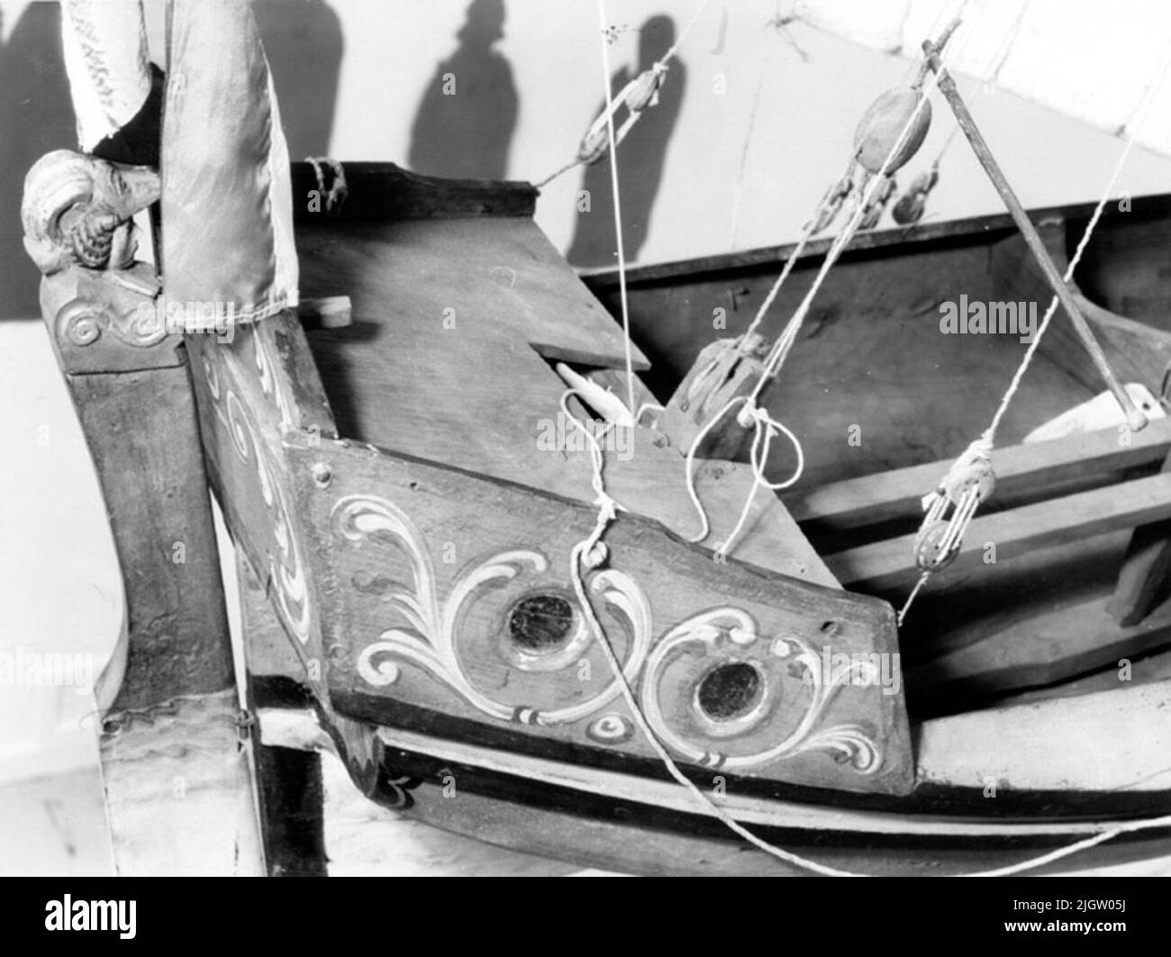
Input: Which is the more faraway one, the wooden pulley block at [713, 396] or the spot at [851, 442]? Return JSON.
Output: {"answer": "spot at [851, 442]"}
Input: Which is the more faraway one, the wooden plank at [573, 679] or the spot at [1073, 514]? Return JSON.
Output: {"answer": "spot at [1073, 514]"}
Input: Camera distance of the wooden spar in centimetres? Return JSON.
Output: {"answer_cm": 82.0}
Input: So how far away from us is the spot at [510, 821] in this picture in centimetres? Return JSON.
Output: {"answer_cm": 77.5}
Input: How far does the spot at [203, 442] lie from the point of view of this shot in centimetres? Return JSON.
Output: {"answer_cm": 79.4}
